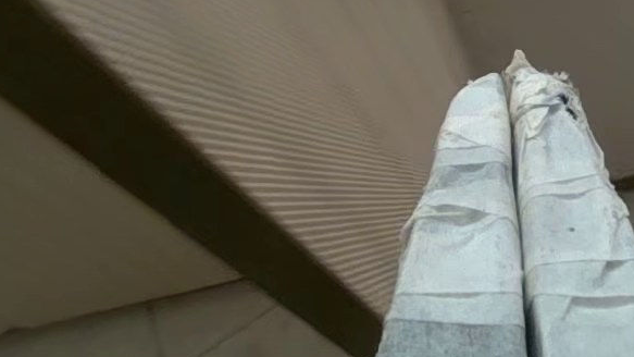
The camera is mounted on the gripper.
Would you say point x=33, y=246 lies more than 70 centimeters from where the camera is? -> Yes
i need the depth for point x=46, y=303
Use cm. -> Roughly 113.7 centimeters
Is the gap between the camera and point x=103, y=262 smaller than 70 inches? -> Yes
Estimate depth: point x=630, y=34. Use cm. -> Roughly 64.6 centimeters
